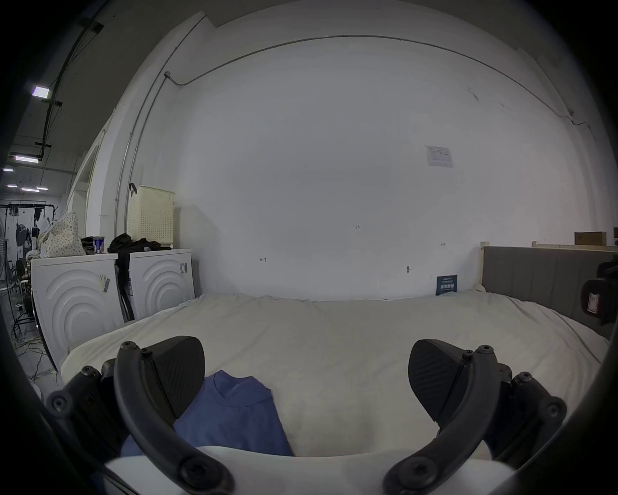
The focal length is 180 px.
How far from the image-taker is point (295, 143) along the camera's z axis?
44.16 inches

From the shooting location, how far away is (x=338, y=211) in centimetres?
109.8

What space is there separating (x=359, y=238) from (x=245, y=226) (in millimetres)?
737

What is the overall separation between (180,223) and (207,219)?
0.860 ft

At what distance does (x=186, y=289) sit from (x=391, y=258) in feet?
4.730

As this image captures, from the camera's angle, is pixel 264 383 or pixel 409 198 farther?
pixel 409 198

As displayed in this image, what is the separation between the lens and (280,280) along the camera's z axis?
1171 millimetres

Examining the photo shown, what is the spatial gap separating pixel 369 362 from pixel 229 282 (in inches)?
40.72

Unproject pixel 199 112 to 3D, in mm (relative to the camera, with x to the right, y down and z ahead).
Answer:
(-967, -1191, 1118)

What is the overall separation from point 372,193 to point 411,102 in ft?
2.774

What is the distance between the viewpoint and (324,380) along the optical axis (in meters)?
0.429

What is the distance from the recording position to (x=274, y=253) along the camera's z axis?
1.168 metres

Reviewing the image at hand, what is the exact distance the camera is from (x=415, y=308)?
0.846 meters

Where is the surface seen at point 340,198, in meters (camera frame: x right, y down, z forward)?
(0.192, -0.305, 1.093)

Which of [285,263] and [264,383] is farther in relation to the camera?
[285,263]

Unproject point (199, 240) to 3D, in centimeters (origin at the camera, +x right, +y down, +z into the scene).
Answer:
(-79.6, -5.4, 117.8)

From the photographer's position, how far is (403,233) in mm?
1017

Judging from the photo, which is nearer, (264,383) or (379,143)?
(264,383)

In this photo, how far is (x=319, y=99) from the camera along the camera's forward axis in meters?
1.074

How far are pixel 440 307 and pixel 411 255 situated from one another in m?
0.365

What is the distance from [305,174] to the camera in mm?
1121
